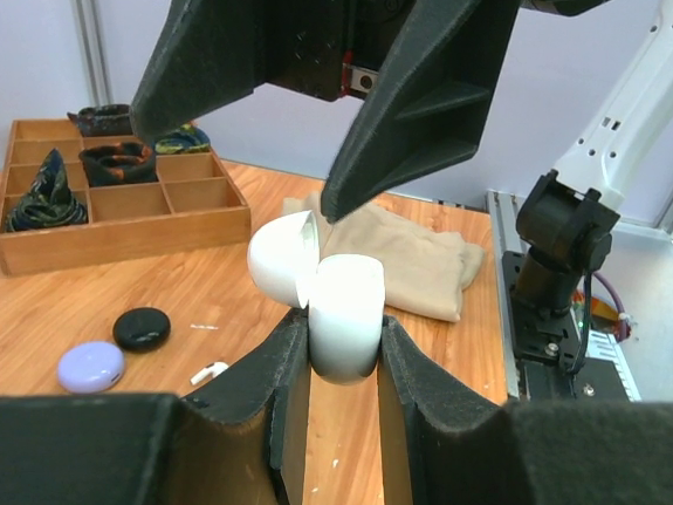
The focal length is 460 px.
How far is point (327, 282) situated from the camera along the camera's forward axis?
0.119 metres

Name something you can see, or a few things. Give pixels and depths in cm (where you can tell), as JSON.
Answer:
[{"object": "black disc", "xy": [143, 326], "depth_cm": 41.2}, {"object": "small white earbud", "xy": [207, 373]}, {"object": "white charging case", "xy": [345, 312], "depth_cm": 11.5}, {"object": "lavender disc", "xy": [90, 367], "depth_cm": 36.6}, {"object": "beige cloth", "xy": [416, 259], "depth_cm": 53.8}]

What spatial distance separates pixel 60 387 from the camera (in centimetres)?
37.1

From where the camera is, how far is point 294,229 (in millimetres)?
122

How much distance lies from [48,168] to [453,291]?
0.456 m

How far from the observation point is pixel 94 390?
0.362 metres

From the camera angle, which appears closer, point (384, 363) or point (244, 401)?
point (244, 401)

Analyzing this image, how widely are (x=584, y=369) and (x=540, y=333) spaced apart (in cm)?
5.4

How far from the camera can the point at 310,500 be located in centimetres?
31.3

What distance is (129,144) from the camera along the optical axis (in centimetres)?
61.5

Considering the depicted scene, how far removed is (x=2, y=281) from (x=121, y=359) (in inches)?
7.55

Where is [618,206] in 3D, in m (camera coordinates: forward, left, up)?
(0.431, -0.271, 0.044)

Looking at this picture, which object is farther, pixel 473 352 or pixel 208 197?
pixel 208 197

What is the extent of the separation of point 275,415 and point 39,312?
0.458 m

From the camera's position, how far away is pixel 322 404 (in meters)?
0.383

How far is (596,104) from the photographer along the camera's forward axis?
2.268ft

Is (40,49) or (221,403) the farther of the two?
(40,49)

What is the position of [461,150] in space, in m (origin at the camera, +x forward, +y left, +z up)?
(0.173, -0.048, 0.039)
